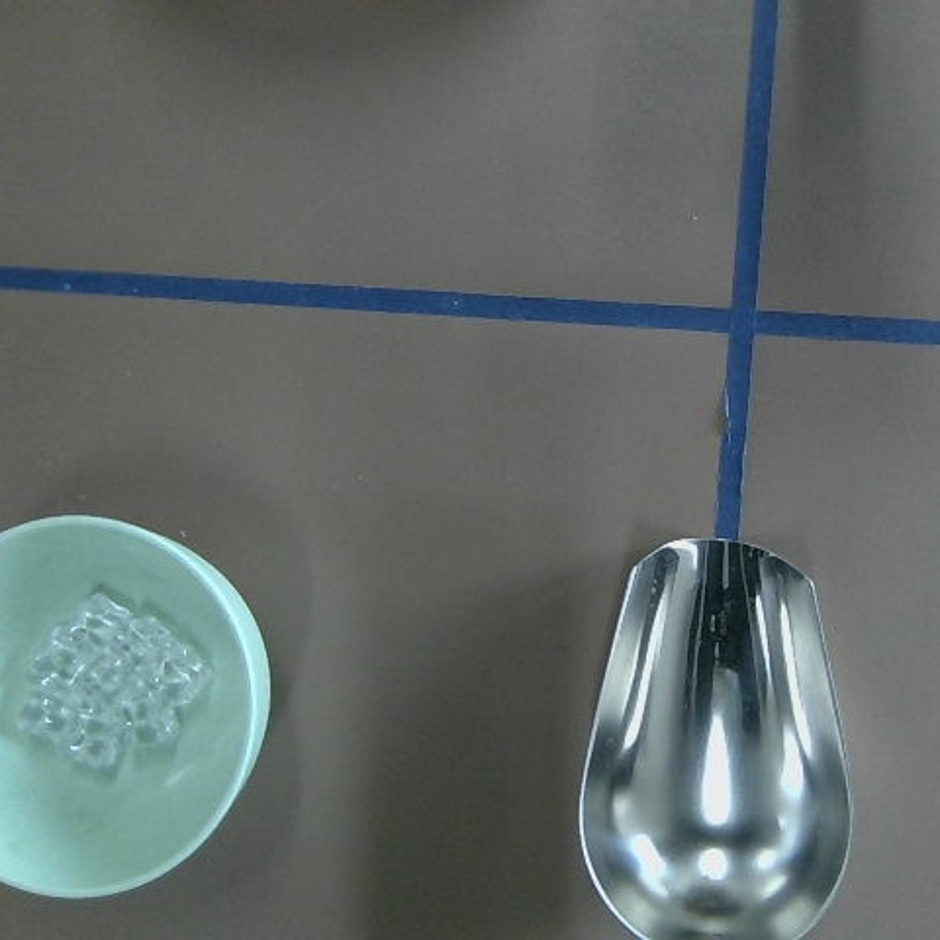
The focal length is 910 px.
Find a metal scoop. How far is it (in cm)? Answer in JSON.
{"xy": [713, 784], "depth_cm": 33.8}
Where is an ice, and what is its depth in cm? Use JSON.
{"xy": [114, 676], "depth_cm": 37.4}
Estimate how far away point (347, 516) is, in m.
0.378
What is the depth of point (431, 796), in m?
0.371
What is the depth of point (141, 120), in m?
0.390
